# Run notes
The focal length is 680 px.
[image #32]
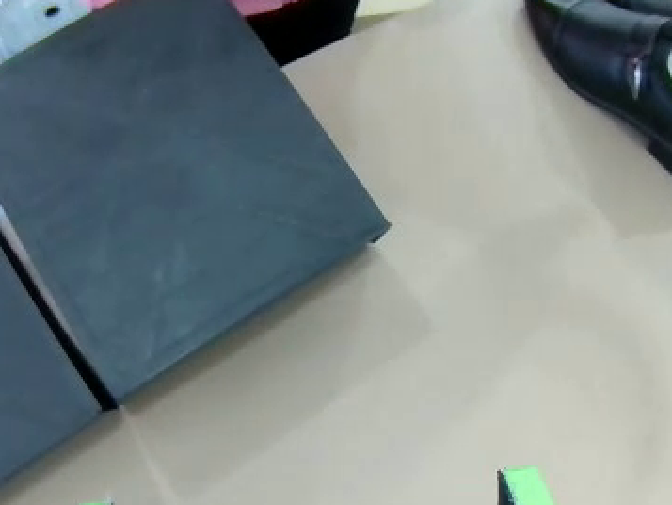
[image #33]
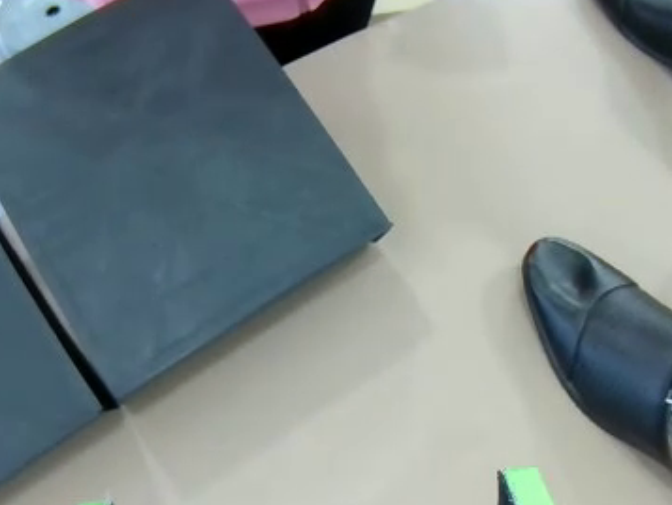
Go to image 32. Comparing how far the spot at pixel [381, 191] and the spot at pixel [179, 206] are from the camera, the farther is the spot at pixel [381, 191].
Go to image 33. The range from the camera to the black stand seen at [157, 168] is 444 mm.
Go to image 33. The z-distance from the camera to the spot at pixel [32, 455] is 383 mm.
